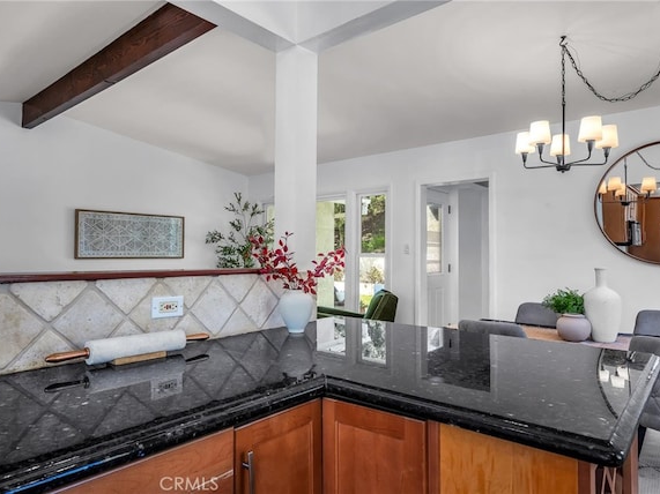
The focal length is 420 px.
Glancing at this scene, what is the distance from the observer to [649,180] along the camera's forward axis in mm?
3338

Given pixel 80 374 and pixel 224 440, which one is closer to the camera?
pixel 224 440

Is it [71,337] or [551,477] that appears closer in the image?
[551,477]

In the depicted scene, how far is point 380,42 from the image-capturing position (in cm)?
266

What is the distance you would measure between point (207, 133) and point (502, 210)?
3212mm

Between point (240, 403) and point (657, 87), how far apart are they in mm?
3540

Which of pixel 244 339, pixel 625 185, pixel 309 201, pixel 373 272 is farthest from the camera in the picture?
pixel 373 272

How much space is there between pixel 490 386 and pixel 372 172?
4.23 m

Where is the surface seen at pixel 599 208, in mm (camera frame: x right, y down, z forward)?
(2190, -315, 3518)

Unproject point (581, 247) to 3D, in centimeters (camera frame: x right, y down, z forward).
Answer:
(211, 1, 362)

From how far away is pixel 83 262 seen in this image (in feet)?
15.2

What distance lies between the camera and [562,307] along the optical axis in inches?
107

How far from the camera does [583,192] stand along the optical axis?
3617mm

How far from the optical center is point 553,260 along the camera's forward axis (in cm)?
375

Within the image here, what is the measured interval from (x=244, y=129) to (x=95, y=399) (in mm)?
4001

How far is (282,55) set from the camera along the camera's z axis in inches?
75.0

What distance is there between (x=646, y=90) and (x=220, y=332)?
336cm

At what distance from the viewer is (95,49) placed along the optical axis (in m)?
2.97

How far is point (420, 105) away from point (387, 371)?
9.71 ft

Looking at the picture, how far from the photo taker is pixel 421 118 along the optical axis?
150 inches

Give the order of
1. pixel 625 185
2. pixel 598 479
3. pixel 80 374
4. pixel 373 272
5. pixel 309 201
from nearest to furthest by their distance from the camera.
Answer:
pixel 598 479 → pixel 80 374 → pixel 309 201 → pixel 625 185 → pixel 373 272

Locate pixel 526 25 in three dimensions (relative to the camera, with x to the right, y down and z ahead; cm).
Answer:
(108, -122, 237)

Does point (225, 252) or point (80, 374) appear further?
point (225, 252)
